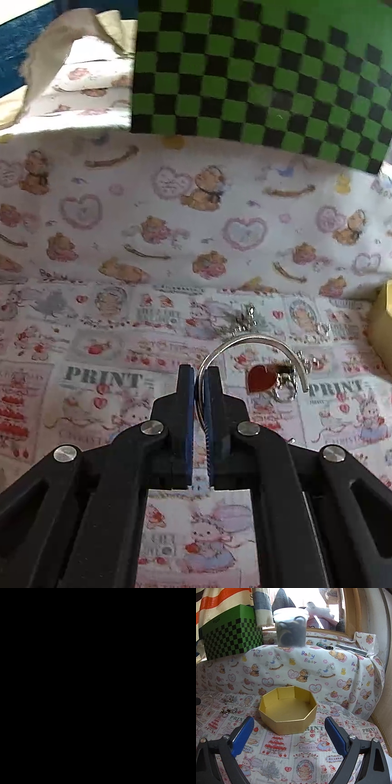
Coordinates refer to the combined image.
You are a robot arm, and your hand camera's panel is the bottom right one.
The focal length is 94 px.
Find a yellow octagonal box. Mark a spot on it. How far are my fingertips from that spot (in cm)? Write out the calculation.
Where the fingertips would meet: pixel (290, 716), depth ≈ 12.9 cm
Yellow octagonal box: pixel (288, 708), depth ≈ 23.2 cm
Ahead = object depth - fingertip depth = 23.2 - 12.9 = 10.3 cm
Right of the fingertips ≈ -0.3 cm
Down from the fingertips ≈ 0.8 cm
Straight-line distance = sqrt(ahead^2 + right^2 + down^2) = sqrt(10.3^2 + (-0.3)^2 + 0.8^2) = 10.3 cm
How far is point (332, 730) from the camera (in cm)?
8.5
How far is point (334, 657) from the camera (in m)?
0.192
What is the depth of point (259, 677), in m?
0.251
